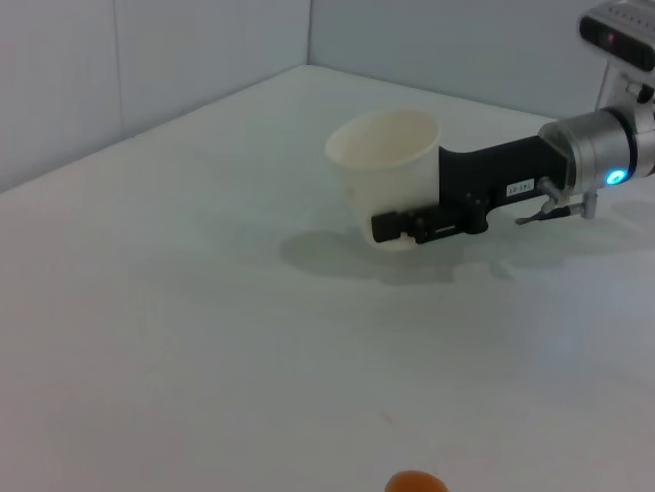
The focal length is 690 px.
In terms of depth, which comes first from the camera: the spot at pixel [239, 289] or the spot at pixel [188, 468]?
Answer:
Looks like the spot at pixel [188, 468].
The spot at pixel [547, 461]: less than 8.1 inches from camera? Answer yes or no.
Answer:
no
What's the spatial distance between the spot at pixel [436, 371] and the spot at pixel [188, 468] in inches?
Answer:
6.2 inches or so.
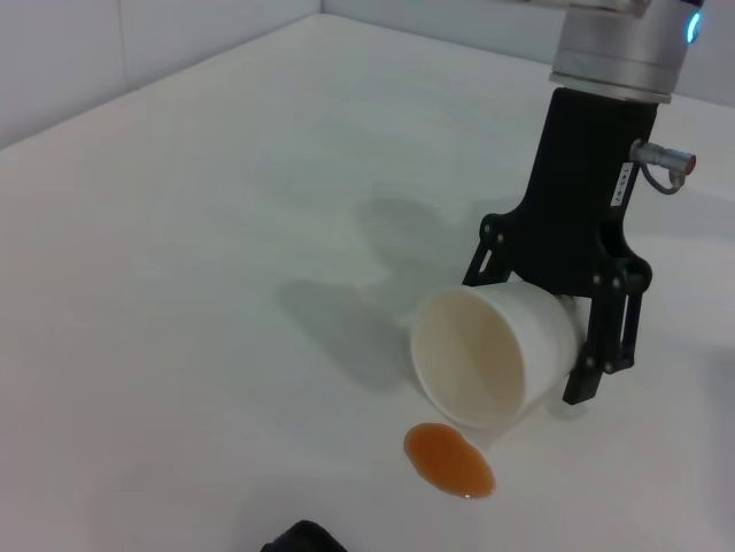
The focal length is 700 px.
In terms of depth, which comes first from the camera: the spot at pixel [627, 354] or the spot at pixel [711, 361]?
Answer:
Looks like the spot at pixel [627, 354].
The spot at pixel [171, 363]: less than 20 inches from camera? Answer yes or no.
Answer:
yes
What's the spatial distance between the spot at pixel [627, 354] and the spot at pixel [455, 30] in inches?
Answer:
25.3 inches or so.
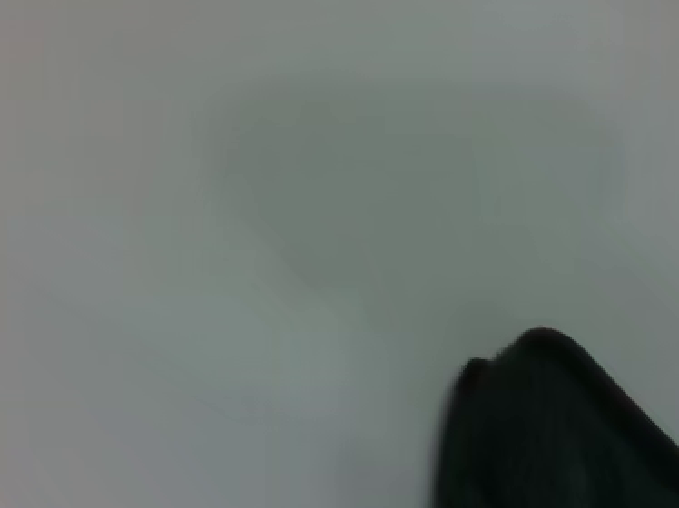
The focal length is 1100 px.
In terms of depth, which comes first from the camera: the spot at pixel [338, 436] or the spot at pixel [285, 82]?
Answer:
Looks like the spot at pixel [338, 436].
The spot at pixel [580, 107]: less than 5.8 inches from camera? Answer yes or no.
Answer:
no
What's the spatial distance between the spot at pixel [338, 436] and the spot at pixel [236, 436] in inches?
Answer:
0.8 inches or so.
